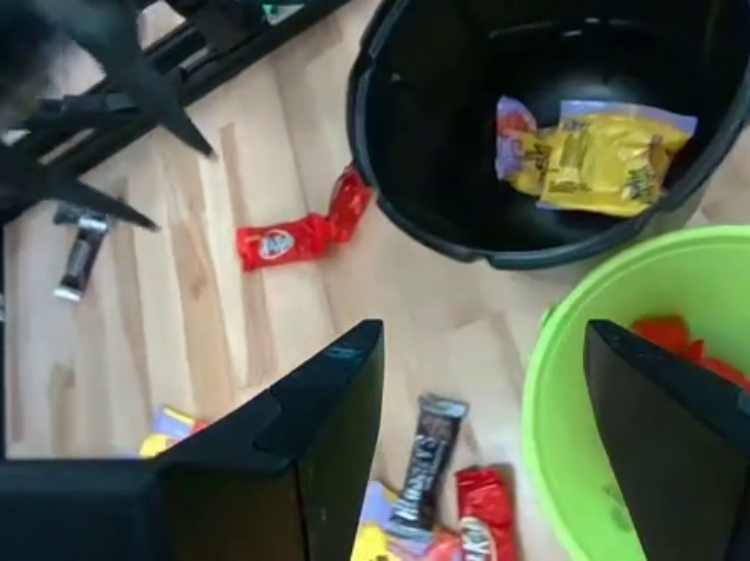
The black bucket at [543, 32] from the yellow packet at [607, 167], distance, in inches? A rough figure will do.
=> 4 in
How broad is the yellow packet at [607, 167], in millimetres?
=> 65 mm
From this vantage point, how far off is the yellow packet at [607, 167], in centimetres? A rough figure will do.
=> 31 cm
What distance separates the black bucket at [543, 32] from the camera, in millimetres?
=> 322 mm
